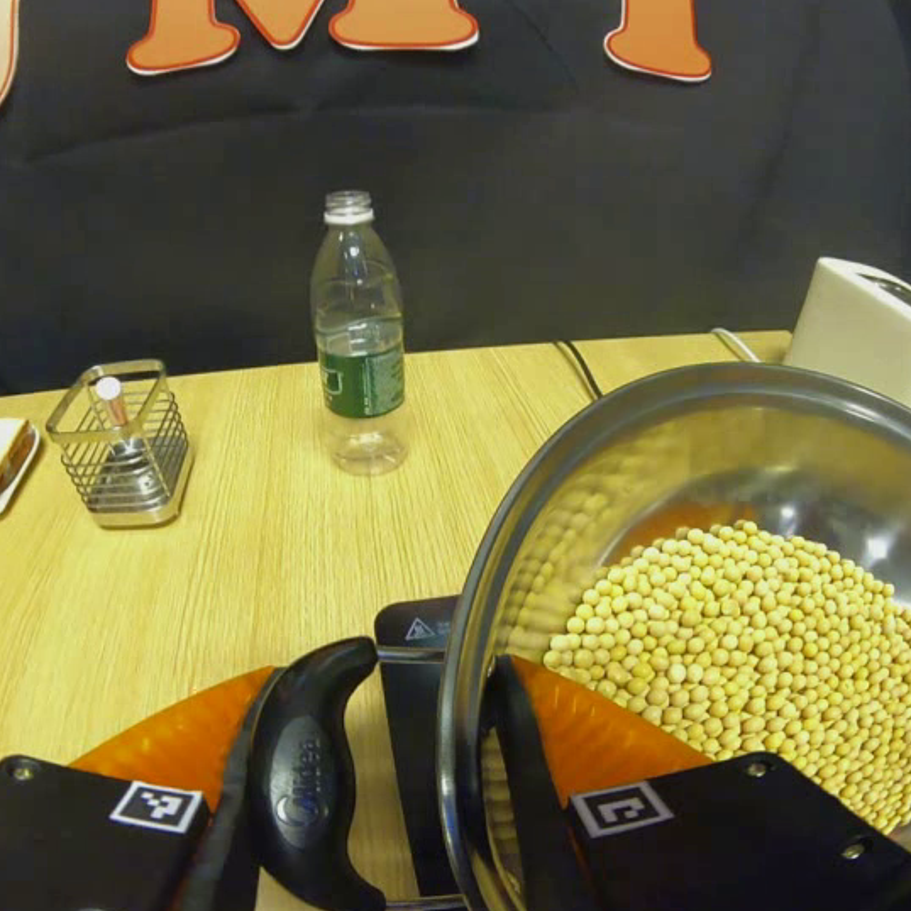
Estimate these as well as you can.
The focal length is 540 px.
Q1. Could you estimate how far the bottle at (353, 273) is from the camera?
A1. 342 mm

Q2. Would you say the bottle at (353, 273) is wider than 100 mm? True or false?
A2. false

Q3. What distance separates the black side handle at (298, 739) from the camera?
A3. 96 mm

